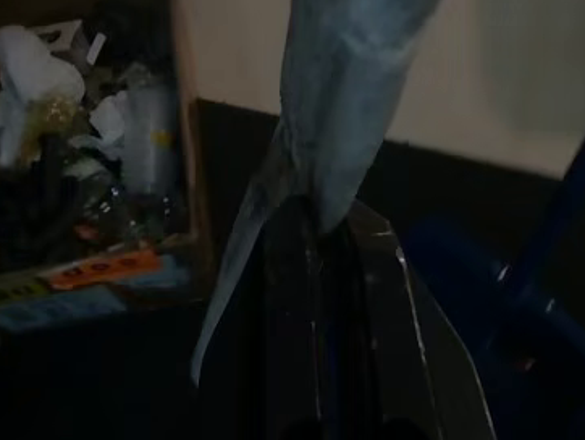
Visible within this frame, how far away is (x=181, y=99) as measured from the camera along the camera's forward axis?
0.613 metres

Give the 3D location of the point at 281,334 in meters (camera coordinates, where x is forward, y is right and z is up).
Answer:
(0.072, -0.001, -0.012)

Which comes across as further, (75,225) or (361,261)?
(75,225)

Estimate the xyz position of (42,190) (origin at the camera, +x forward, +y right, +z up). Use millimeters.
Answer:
(622, -243, 29)

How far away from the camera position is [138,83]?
26.94 inches

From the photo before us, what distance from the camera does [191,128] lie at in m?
0.646

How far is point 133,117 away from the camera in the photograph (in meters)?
0.667

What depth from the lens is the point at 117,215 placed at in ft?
2.058

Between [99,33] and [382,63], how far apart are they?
741 mm

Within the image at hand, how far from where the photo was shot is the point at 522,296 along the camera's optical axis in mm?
557

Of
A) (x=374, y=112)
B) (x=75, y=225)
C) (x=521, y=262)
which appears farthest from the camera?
(x=75, y=225)

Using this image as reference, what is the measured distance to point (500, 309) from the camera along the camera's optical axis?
601 millimetres

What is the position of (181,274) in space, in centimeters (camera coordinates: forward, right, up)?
(61.4, -10.4, -5.0)

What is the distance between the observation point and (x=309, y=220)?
0.087 meters

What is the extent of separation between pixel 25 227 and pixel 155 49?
267 millimetres

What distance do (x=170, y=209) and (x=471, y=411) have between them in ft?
1.966

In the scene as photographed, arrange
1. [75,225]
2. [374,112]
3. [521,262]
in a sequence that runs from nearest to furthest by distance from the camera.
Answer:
[374,112] → [521,262] → [75,225]

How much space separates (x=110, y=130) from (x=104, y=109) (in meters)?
0.025

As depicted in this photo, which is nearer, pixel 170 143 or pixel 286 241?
pixel 286 241

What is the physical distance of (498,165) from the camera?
721 millimetres

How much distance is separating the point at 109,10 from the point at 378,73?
76.4 cm

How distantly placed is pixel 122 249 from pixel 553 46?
576mm

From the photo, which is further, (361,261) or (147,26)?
(147,26)
